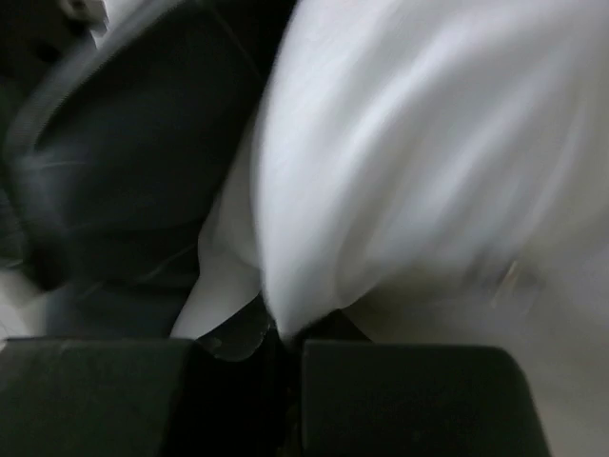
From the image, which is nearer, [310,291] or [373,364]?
[373,364]

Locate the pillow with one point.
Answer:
(409, 152)

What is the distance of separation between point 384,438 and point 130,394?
21 millimetres

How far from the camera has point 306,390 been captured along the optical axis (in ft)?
0.101

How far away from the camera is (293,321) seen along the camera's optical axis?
0.284 feet

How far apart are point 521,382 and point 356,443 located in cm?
1.5

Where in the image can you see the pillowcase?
[381, 143]

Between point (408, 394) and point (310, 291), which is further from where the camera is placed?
point (310, 291)

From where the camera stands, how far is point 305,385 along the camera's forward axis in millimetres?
31

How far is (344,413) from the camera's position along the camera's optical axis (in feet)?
0.097

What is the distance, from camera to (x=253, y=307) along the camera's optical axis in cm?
9.8

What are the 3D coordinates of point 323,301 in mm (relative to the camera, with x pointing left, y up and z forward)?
(-3, -20, 100)

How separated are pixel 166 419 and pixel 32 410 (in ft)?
0.036

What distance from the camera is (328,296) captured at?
10.1 cm

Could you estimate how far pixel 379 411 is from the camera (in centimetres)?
3.0

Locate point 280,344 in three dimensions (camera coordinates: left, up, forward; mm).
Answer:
(7, -25, 79)

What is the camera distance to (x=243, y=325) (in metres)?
0.087
